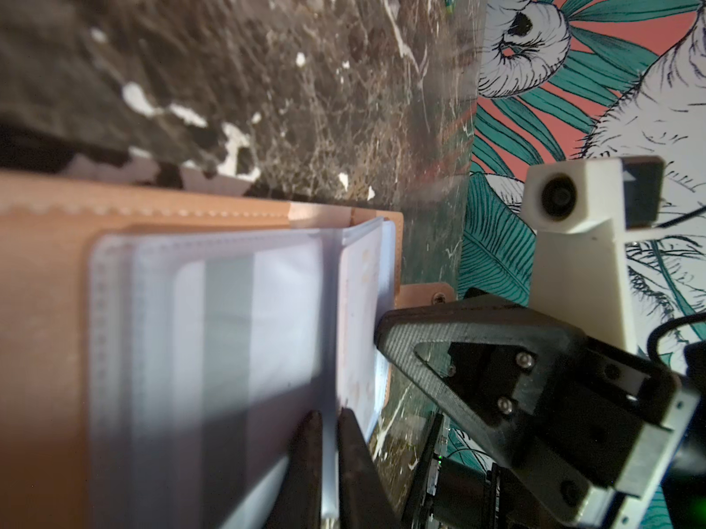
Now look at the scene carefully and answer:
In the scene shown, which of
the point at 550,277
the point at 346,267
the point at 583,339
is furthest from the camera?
the point at 550,277

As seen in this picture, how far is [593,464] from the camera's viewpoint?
127 mm

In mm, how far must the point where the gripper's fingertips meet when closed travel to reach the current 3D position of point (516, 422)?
94

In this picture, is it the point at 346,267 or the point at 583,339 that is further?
the point at 583,339

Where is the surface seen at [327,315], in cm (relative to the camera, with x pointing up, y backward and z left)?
(-1.5, -9.6, 0.9)

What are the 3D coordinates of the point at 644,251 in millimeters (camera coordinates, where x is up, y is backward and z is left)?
(20, -532, -473)

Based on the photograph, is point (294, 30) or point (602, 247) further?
point (602, 247)

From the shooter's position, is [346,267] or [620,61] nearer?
[346,267]

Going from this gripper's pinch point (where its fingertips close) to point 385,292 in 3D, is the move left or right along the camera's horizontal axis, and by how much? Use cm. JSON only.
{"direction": "right", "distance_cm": 2.4}

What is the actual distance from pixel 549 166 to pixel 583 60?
56.8 centimetres

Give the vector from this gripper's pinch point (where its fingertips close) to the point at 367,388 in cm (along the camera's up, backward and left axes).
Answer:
(-0.2, -3.5, -1.5)

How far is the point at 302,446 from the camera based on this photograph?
3.00 inches

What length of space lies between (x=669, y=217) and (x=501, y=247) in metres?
0.234

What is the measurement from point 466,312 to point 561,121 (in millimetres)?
586

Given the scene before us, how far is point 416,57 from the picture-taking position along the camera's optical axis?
0.594ft

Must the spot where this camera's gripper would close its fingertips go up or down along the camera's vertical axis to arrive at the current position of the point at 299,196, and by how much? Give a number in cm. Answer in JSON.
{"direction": "up", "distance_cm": 6.7}

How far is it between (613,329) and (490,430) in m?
0.070

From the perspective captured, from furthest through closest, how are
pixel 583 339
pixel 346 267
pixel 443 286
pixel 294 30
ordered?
pixel 443 286, pixel 583 339, pixel 346 267, pixel 294 30

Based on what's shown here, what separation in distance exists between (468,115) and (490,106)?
21.7cm

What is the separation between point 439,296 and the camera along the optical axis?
196mm

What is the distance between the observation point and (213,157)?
0.058 m

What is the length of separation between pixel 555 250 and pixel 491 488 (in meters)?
0.299

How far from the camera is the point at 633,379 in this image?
13.0 centimetres

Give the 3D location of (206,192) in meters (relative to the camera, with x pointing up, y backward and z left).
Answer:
(0.014, -0.058, 0.030)

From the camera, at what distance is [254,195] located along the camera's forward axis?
0.230ft

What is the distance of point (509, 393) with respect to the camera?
14.2 cm

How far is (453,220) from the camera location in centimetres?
42.2
